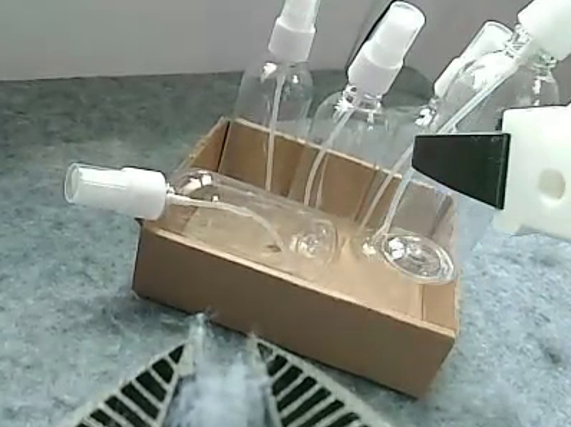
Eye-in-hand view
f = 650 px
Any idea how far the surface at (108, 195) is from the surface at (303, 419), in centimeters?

Straight-line distance, the surface at (108, 195) to the surface at (303, 419): 19.7 cm.

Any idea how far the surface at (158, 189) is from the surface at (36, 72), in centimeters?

Straight-line distance, the surface at (158, 189) to the surface at (36, 72): 25.5 cm.

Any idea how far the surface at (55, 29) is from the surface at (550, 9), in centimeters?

Straight-line distance, the surface at (55, 29) to the surface at (550, 9): 36.0 cm.

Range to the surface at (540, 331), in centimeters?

The camera sees the surface at (540, 331) at a depth of 39.5 cm.

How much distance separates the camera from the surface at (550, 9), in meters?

The z-distance from the camera to the surface at (550, 9) is 0.245 m.

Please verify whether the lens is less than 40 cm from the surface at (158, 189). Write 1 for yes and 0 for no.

1

